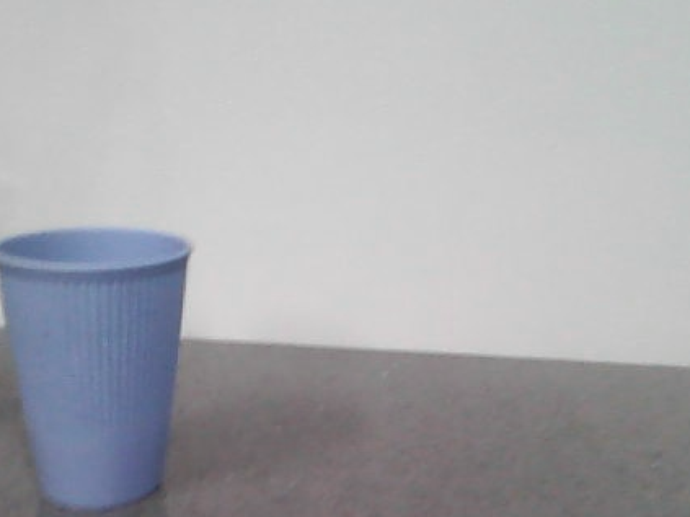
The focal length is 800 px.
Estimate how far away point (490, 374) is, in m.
0.52
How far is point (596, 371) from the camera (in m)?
0.53
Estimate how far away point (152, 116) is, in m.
0.54
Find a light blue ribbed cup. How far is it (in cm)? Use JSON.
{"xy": [90, 296], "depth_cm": 30.4}
